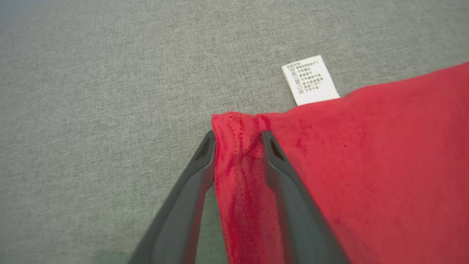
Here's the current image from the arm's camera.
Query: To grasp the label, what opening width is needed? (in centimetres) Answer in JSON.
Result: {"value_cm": 2.6}
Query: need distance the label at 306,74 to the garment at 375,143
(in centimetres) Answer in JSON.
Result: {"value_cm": 5.5}
